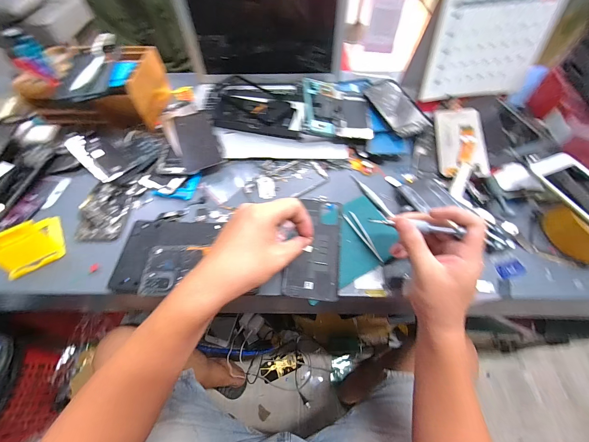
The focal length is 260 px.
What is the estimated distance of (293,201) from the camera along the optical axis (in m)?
0.298

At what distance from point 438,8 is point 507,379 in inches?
45.52

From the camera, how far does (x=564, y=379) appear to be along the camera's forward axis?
0.890 m

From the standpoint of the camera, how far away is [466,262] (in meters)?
0.280

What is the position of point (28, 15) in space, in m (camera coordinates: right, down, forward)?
(-1.758, -1.354, 1.694)

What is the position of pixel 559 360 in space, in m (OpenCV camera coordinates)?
(0.943, 0.496, 0.913)

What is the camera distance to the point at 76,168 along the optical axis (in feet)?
1.544

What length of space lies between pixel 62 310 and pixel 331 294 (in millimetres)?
940

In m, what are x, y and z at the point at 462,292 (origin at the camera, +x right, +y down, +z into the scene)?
(0.182, 0.077, 0.279)

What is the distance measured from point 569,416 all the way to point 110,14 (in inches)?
76.64

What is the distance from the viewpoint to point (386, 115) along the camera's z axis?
0.495m

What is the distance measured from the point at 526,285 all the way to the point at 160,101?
0.728 metres

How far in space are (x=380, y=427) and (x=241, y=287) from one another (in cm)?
41.9

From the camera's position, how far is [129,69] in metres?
0.458

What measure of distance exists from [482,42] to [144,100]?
0.620 meters

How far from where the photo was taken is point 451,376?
0.300 metres

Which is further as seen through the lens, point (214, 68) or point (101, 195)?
point (214, 68)

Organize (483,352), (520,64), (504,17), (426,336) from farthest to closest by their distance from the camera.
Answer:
(483,352)
(520,64)
(504,17)
(426,336)

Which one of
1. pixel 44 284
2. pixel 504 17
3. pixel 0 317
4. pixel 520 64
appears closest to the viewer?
pixel 44 284

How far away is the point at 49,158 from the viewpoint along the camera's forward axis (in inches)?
18.30

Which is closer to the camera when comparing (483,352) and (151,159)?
(151,159)

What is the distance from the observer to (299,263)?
1.172 feet

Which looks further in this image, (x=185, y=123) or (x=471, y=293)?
(x=185, y=123)
